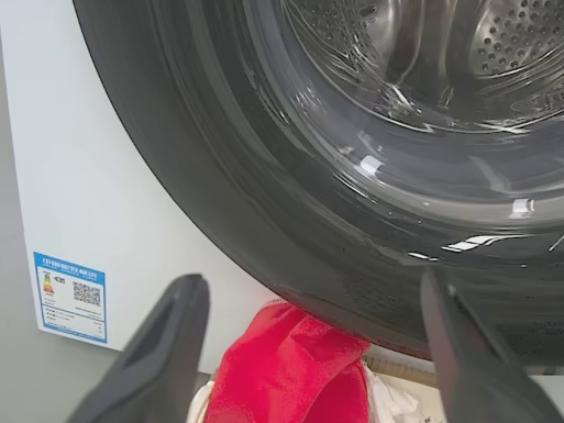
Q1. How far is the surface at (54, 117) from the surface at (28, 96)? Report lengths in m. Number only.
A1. 0.022

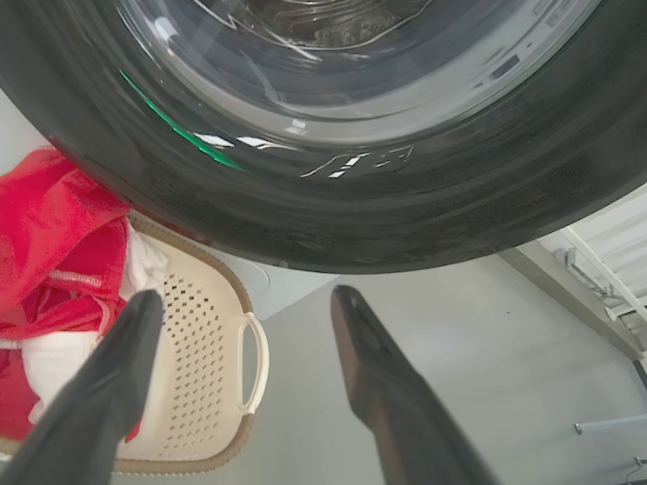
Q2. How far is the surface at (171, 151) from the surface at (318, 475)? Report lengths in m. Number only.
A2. 0.563

